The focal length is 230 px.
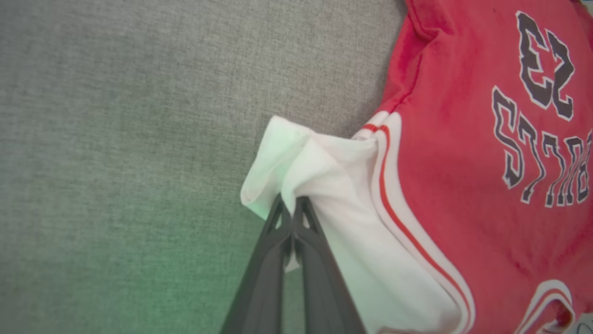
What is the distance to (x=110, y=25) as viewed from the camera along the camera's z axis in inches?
3.36

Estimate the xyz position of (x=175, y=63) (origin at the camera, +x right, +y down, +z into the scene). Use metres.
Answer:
(-0.048, -0.039, 0.091)

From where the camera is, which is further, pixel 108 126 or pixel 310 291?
pixel 108 126

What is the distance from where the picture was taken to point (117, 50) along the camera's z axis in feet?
0.281

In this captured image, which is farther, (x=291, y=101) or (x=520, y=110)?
(x=520, y=110)

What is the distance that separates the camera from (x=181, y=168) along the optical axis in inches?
3.62

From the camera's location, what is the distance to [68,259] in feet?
0.266

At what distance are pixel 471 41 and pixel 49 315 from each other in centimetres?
24.5

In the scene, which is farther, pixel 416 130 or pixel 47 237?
pixel 416 130

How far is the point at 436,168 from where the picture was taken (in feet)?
0.384

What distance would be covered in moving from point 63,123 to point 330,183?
10.4cm

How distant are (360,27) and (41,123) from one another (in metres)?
0.143

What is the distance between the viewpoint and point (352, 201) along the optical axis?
0.098 meters

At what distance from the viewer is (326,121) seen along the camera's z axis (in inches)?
4.28

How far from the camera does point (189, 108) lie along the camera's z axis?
0.093 metres

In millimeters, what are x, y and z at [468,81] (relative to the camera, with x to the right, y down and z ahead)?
(103, -47, 131)

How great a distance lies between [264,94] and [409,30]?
0.091m

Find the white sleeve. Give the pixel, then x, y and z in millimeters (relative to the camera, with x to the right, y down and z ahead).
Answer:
[333,185], at (16, 10, 94)
